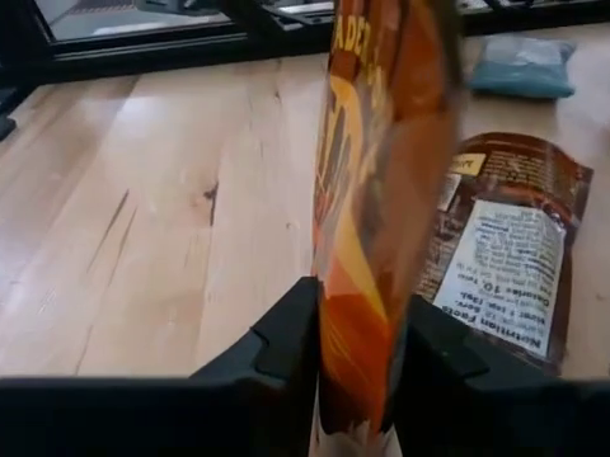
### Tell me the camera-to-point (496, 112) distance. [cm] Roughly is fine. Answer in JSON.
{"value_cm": 27}

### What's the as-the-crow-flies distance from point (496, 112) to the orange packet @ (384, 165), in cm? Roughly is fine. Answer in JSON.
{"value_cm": 26}

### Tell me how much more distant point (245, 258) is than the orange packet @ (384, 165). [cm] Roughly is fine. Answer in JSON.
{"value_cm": 13}

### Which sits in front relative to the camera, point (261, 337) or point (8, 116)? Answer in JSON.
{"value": "point (261, 337)"}

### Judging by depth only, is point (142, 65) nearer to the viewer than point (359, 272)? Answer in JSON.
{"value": false}

